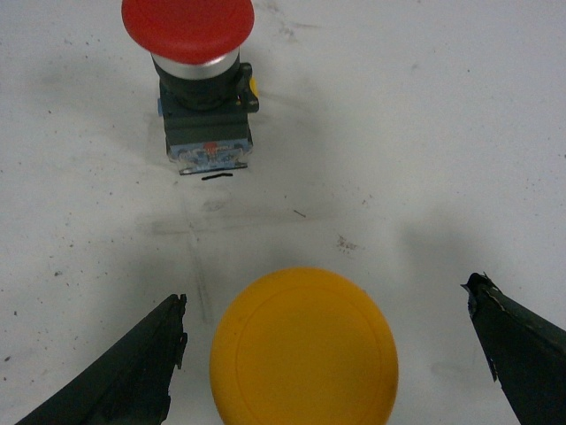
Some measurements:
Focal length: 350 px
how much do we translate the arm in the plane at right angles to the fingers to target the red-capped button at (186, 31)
Jog 4 cm left and 7 cm up.
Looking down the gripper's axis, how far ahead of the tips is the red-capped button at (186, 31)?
4 cm more.
